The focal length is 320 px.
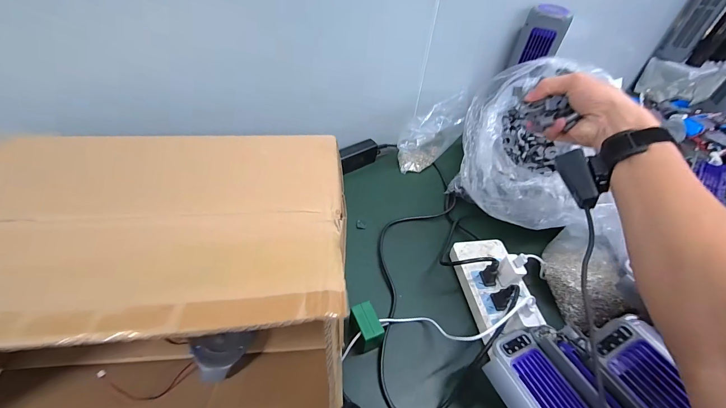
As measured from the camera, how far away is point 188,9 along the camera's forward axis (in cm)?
59.4

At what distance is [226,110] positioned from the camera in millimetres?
698

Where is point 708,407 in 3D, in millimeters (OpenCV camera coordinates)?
(235, 139, 216)

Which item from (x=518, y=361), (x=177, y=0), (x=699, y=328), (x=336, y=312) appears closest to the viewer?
(x=336, y=312)

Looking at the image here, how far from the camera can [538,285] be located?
55.6 cm

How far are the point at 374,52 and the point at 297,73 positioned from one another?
22.5 cm

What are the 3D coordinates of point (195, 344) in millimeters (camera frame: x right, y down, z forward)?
(-201, 168, 381)

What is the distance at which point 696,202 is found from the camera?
27.8 centimetres

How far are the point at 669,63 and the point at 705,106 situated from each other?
23.3 cm

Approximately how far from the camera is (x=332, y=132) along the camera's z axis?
87.8cm

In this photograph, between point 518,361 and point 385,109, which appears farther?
point 385,109

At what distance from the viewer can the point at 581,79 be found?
38.6cm

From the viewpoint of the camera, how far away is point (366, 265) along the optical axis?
0.562 metres

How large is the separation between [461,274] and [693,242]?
31.8 centimetres

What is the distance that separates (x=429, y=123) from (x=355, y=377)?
1.734ft

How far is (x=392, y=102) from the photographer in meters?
0.894

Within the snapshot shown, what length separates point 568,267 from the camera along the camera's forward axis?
1.765ft

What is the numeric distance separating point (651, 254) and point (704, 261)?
0.136 feet

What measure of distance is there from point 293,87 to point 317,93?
0.216ft

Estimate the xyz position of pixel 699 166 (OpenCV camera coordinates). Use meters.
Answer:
(0.856, -0.096, 0.808)

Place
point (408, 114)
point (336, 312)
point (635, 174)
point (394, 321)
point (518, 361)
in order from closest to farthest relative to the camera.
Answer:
point (336, 312) < point (635, 174) < point (518, 361) < point (394, 321) < point (408, 114)

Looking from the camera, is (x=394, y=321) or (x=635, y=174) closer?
(x=635, y=174)

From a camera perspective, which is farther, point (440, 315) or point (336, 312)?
point (440, 315)
